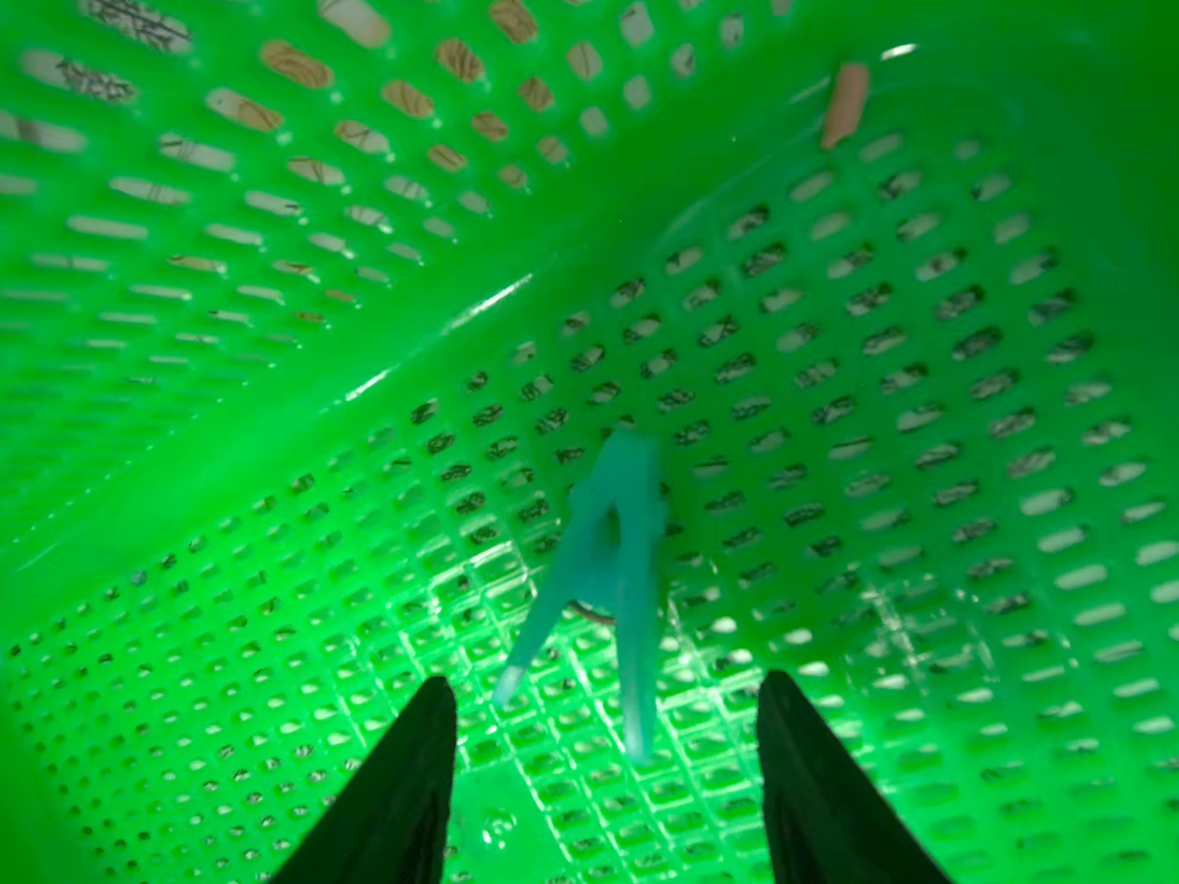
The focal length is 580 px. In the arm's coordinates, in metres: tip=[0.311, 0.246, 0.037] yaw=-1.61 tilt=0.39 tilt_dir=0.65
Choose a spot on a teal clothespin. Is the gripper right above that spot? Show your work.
Teal clothespin: at (604, 574)
Where the gripper would land: (622, 650)
Gap right in the image ≈ -0.004 m
Gap up in the image ≈ 0.011 m
Image right, in the arm's axes = (cos(yaw), sin(yaw)) = (cos(-1.61), sin(-1.61)) = (-0.039, -0.999)
Image up, in the arm's axes = (-sin(yaw), cos(yaw)) = (0.999, -0.039)
Move = gap right × image right + gap up × image up = -0.004 × (-0.039, -0.999) + 0.011 × (0.999, -0.039) = (0.011, 0.004) m
Target = tip + move = (0.311, 0.246) + (0.011, 0.004) = (0.322, 0.250) m
Distance to move = √(0.011² + 0.004²) = 0.012 m
Lined up (within 0.02 m)? 0.012 < 0.02, so yes
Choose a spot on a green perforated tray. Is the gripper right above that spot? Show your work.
Green perforated tray: at (292, 187)
Where the gripper would land: (622, 650)
Gap right in the image ≈ -0.042 m
Gap up in the image ≈ 0.075 m
Image right, in the arm's axes = (cos(yaw), sin(yaw)) = (cos(-1.61), sin(-1.61)) = (-0.039, -0.999)
Image up, in the arm's axes = (-sin(yaw), cos(yaw)) = (0.999, -0.039)
Move = gap right × image right + gap up × image up = -0.042 × (-0.039, -0.999) + 0.075 × (0.999, -0.039) = (0.077, 0.039) m
Target = tip + move = (0.311, 0.246) + (0.077, 0.039) = (0.388, 0.285) m
Distance to move = √(0.077² + 0.039²) = 0.086 m
Lined up (within 0.02 m)? 0.086 ≥ 0.02, so no
